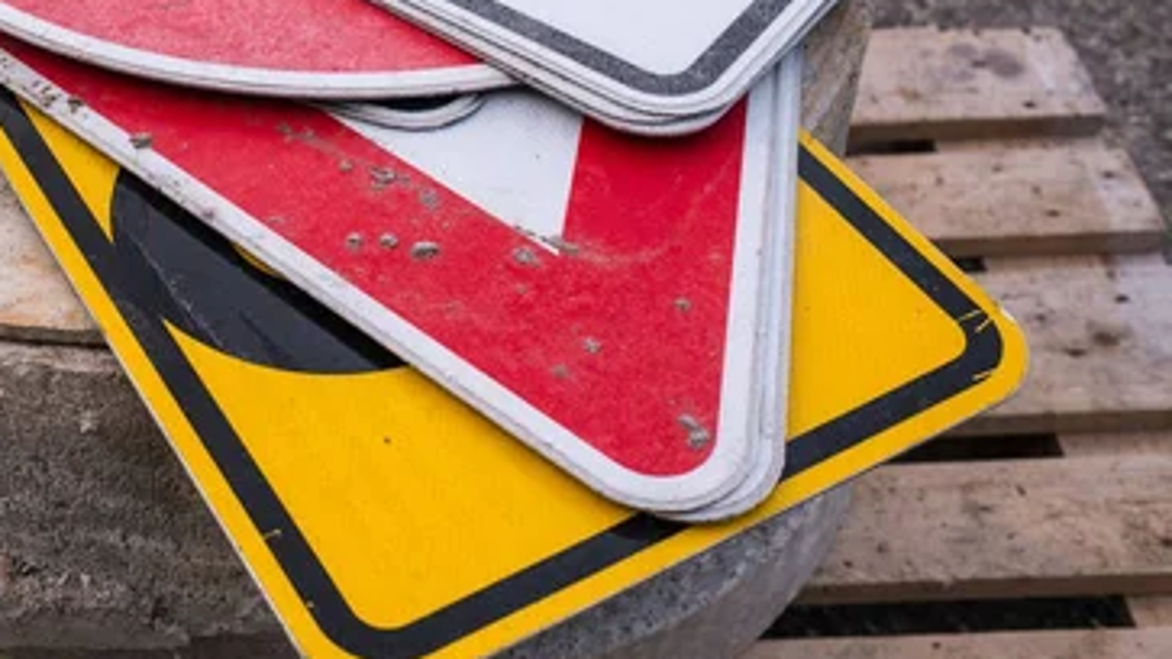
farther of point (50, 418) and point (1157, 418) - point (1157, 418)
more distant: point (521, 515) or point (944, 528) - point (944, 528)
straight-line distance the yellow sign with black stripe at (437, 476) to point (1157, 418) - 95 cm
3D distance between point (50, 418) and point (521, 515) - 28 cm
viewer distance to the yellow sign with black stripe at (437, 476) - 140 cm
